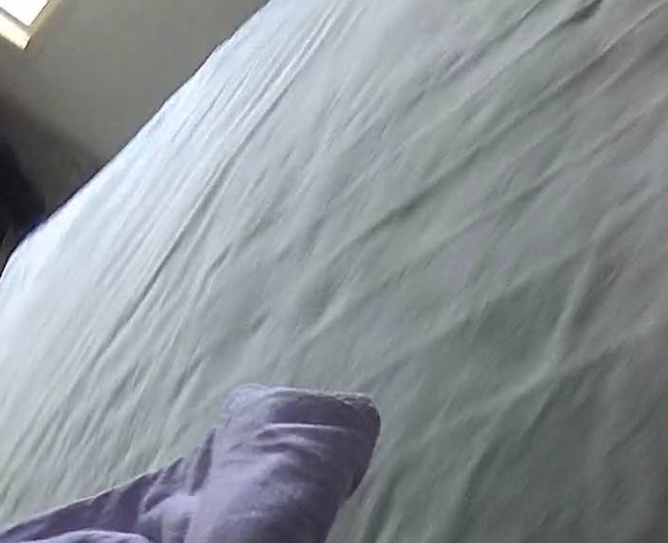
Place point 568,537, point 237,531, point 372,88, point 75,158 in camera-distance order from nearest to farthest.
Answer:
point 237,531 → point 568,537 → point 372,88 → point 75,158

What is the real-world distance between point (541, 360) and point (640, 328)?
38 millimetres

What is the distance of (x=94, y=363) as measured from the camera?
2.092ft

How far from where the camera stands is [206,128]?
0.982m

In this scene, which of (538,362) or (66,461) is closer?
(538,362)

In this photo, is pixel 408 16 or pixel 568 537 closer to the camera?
pixel 568 537

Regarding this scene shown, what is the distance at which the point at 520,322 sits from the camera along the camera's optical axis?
0.254 metres

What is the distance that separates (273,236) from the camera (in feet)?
1.647

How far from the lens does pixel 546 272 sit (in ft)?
0.857

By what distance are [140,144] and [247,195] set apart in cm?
94.3

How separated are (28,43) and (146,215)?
204.3 cm

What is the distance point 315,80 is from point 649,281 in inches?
21.50

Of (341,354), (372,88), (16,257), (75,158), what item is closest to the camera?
(341,354)

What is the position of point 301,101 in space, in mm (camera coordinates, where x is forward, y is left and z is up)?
(696, 28, 169)

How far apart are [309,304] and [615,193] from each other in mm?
186

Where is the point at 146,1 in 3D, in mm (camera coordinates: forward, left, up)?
(2451, 646, 1026)

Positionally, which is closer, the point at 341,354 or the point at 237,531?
the point at 237,531

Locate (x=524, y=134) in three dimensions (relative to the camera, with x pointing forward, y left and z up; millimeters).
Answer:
(342, -95, 70)

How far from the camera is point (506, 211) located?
0.310 meters

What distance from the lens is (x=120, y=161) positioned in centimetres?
157.0

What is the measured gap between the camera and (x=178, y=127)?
121.2 cm

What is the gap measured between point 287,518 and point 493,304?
0.176 m

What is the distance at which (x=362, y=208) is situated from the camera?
0.424 m
